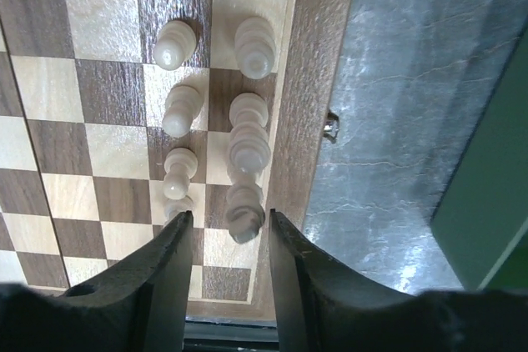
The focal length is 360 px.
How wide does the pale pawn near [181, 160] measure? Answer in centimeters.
1.3
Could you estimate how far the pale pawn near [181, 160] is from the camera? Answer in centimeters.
17.5
